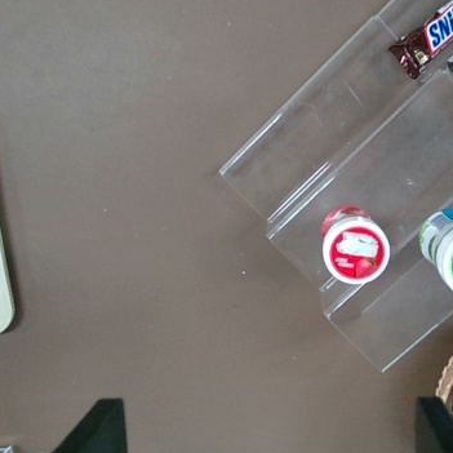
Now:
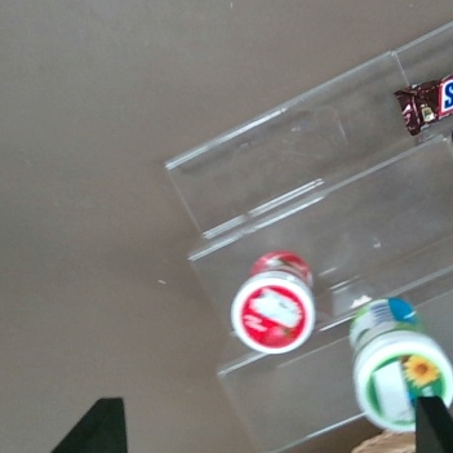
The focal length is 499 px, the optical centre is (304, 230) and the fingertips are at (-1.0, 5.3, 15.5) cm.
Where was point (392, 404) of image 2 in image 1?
out of view
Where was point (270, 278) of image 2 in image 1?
[345, 223]
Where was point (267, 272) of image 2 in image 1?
[340, 221]
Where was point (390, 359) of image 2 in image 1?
out of view
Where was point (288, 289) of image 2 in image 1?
[362, 227]
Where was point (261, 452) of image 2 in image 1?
[380, 368]
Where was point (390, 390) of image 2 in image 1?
out of view
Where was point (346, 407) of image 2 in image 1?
[436, 309]
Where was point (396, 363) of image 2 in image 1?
out of view
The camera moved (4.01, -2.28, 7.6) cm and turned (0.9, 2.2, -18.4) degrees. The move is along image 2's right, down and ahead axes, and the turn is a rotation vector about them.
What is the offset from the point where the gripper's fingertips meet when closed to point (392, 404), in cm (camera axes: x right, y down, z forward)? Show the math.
Same point in image 1: out of view, so can't triangulate
Depth ≈ 27.6 cm
Right of the camera = (x - centre x) × depth / focal length = (392 - 304) × 27.6 / 499 = 4.9 cm
Down from the camera = (y - centre y) × depth / focal length = (404 - 230) × 27.6 / 499 = 9.6 cm
Offset = (right, down, depth) - fingertips = (4.9, 9.6, 27.6) - (-1.0, 5.3, 15.5) = (5.9, 4.3, 12.1) cm
If I closed now, would that point be between the fingertips? no
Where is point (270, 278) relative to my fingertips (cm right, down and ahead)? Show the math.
Same point in image 1: (345, 223)
Lens distortion: small
Without the rotation = (345, 223) rotated by (-0.9, -2.2, 18.4) degrees = (325, 241)
Disparity in x = 325 - 270 = 55 px
Pixels from centre = 325 - 304 = 21 px
Depth = (focal length × move right - pixels from centre × move ahead) / disparity = (499 × 4.01 - 21 × 7.6) / 55 = (2000.99 - 159.6) / 55 = 1841.39 / 55 = 33.5 cm
Right of the camera = (x - centre x) × depth / focal length = (270 - 304) × 33.5 / 499 = -2.3 cm
Down from the camera = (y - centre y) × depth / focal length = (278 - 230) × 33.5 / 499 = 3.2 cm
Offset = (right, down, depth) - fingertips = (-2.3, 3.2, 33.5) - (-1.0, 5.3, 15.5) = (-1.3, -2.1, 18.0) cm
If I closed now, would that point be between the fingertips? no
